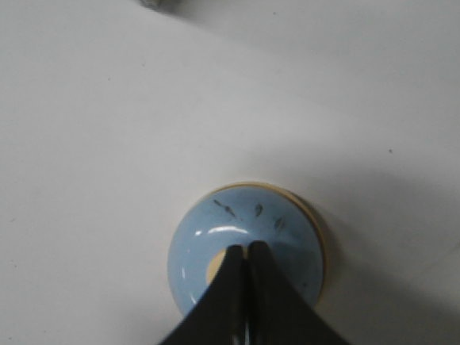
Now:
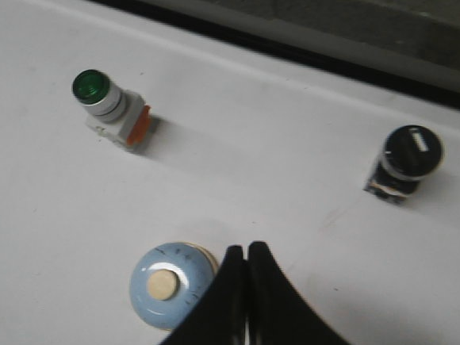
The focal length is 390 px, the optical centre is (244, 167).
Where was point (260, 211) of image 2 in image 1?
[405, 128]
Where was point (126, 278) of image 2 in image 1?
[158, 239]
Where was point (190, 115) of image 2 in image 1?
out of view
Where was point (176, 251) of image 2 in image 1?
[256, 211]
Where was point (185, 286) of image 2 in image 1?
hidden
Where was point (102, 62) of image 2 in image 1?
out of view
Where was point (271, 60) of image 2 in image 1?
out of view
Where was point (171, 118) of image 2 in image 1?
out of view
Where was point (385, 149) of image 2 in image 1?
out of view
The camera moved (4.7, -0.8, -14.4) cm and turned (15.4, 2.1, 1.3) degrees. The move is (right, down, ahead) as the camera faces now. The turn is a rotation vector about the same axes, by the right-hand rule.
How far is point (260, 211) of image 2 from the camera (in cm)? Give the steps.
In image 1: (405, 128)
Lens distortion: small
Corrected for the turn = (405, 128) rotated by (-15.4, -2.1, -1.3) degrees = (390, 230)
Shift in x = 390 − 260 = 130 px
Pixels from centre = 390 − 244 = 146 px
Depth = (focal length × move right − pixels from centre × move ahead) / shift = (390 × 4.7 − 146 × (-14.4)) / 130 = (1833 − (-2102.4)) / 130 = 3935.4 / 130 = 30.3 cm
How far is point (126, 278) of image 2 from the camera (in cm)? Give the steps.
In image 1: (158, 239)
Lens distortion: small
Corrected for the turn = (158, 239) rotated by (-15.4, -2.1, -1.3) degrees = (137, 360)
Shift in y = 360 − 278 = 82 px
Pixels from centre = 360 − 167 = 193 px
Depth = (focal length × move down − pixels from centre × move ahead) / shift = (390 × (-0.8) − 193 × (-14.4)) / 82 = (-312 − (-2779.2)) / 82 = 2467.2 / 82 = 30.1 cm
